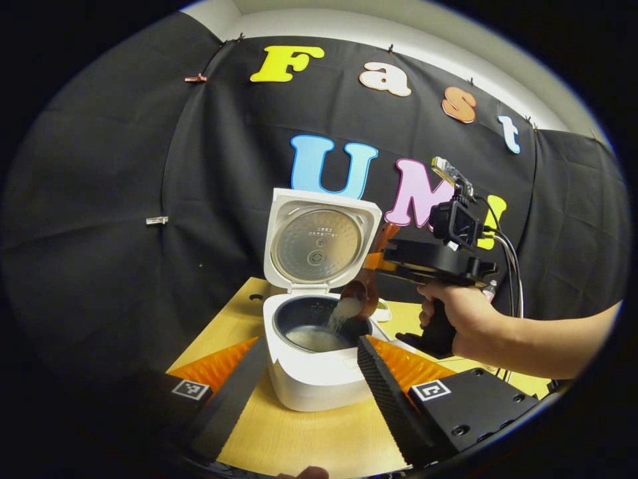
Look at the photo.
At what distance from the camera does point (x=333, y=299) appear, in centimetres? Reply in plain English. The z-distance from the camera to point (x=333, y=299) is 49.5 centimetres.
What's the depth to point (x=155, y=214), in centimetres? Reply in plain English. Seen from the camera, point (x=155, y=214) lies at a depth of 66.9 centimetres.
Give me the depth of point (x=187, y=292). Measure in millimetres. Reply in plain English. In camera coordinates, point (x=187, y=292) has a depth of 834 millimetres.
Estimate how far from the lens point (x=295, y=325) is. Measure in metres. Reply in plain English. Point (x=295, y=325) has a depth from the camera of 0.475 metres.
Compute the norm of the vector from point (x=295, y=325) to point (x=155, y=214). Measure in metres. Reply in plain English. The Euclidean distance from point (x=295, y=325) to point (x=155, y=214) measures 0.724 metres.
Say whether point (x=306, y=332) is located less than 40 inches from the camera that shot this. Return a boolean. true
